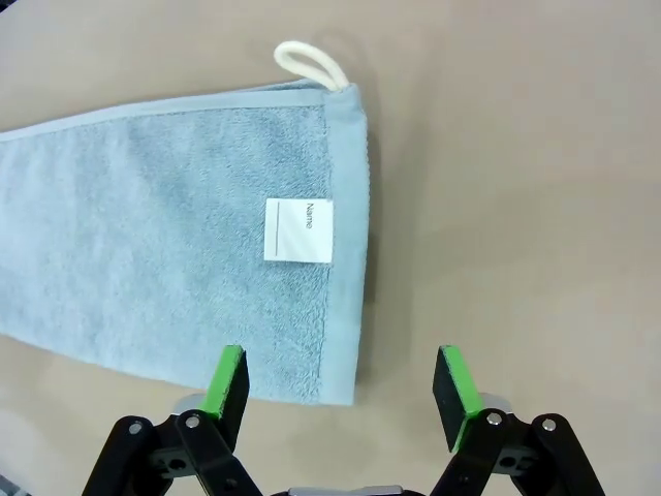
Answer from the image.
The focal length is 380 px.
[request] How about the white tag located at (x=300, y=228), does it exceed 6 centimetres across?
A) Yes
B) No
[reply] B) No
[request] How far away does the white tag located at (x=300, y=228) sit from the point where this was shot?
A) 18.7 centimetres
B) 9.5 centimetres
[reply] A) 18.7 centimetres
